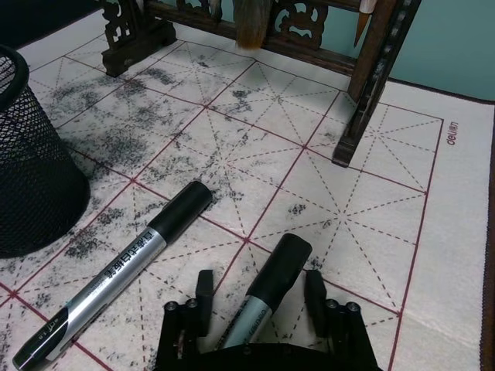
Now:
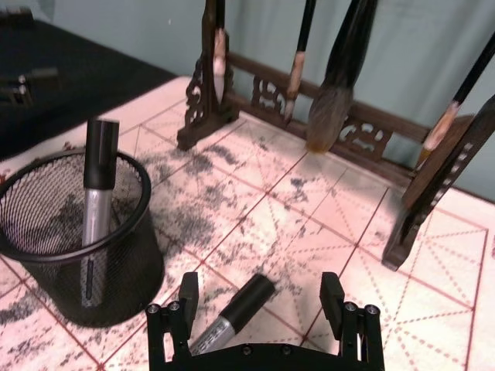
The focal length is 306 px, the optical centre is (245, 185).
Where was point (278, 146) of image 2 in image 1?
[220, 62]
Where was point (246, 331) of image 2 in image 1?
[181, 240]
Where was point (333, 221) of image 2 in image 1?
[279, 126]
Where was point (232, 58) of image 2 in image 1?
out of view
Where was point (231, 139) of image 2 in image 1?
[168, 61]
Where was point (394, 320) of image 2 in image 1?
[343, 213]
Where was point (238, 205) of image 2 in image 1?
[174, 122]
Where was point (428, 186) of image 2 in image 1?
[373, 65]
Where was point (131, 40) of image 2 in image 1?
out of view
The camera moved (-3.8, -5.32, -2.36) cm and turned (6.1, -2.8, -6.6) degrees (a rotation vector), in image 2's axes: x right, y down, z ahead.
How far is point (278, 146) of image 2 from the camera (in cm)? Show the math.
Same point in image 1: (220, 62)
Lens distortion: small
Without the rotation = (220, 62) rotated by (-6.1, 2.8, 6.6) degrees = (248, 97)
Shift in y = 97 - 146 = -49 px
Pixels from centre = 97 - 185 = -88 px
Depth = (focal length * move down - pixels from centre * move ahead) / shift = (306 * (-5.32) - (-88) * (-2.36)) / (-49) = (-1627.92 - 207.68) / (-49) = -1835.6 / (-49) = 37.5 cm
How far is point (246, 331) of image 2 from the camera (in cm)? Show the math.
Same point in image 1: (181, 240)
Lens distortion: small
Without the rotation = (181, 240) rotated by (-6.1, 2.8, 6.6) degrees = (187, 267)
Shift in y = 267 - 331 = -64 px
Pixels from centre = 267 - 185 = 82 px
Depth = (focal length * move down - pixels from centre * move ahead) / shift = (306 * (-5.32) - 82 * (-2.36)) / (-64) = (-1627.92 - (-193.52)) / (-64) = -1434.4 / (-64) = 22.4 cm
